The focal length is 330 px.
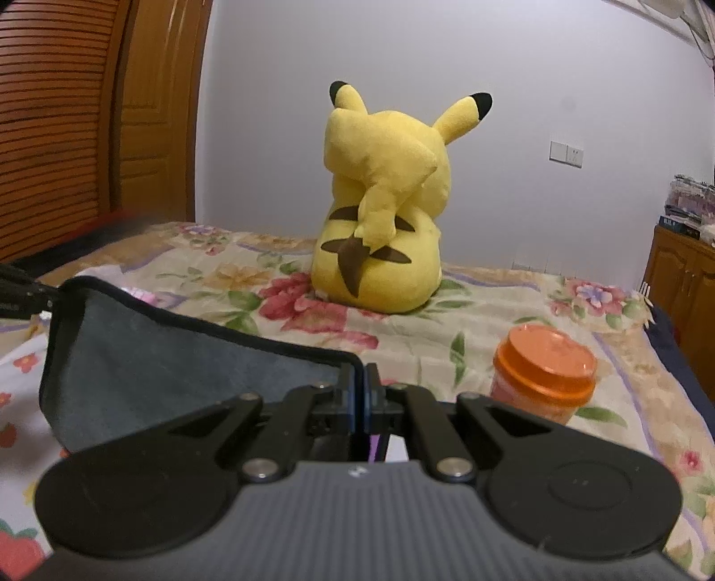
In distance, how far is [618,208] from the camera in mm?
1150

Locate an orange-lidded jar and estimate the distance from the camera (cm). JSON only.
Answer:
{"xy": [543, 376], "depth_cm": 17.6}

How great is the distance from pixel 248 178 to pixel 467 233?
3.738 ft

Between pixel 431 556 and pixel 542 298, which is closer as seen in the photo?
pixel 431 556

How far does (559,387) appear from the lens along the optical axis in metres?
0.17

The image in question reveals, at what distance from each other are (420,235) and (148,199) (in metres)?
1.50

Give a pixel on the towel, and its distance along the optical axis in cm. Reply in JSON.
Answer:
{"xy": [170, 371], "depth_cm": 17.9}

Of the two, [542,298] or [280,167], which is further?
[280,167]

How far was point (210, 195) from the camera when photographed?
5.583 ft

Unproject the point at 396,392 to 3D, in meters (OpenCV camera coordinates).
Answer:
(0.011, 0.030, 0.098)

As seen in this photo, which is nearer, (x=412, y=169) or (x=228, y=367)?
(x=228, y=367)

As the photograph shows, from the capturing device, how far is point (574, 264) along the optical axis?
1.32 m

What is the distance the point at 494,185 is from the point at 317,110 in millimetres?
884

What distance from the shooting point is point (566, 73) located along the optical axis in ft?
3.31

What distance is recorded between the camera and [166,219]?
1543 mm

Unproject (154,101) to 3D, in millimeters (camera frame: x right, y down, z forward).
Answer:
(-1025, -958, 1203)

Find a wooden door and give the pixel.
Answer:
(90, 112)

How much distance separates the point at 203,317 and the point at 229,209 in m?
1.40

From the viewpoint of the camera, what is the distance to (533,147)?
1.20 metres

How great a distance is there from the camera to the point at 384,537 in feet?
0.13
